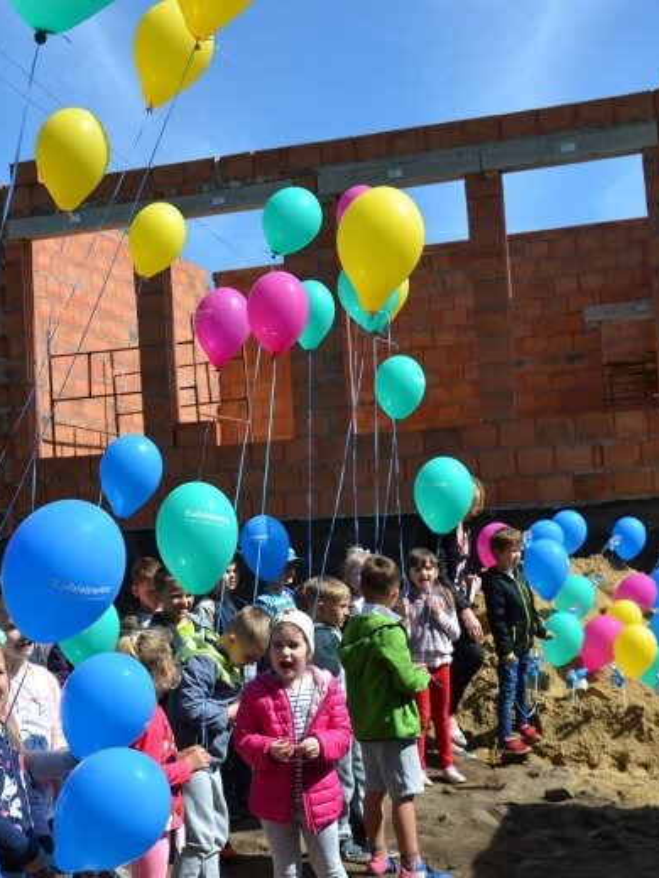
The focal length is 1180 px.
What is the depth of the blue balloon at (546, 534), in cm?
828.1
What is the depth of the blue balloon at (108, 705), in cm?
358.6
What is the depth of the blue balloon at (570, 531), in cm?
905.5
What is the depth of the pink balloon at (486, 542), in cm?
815.6
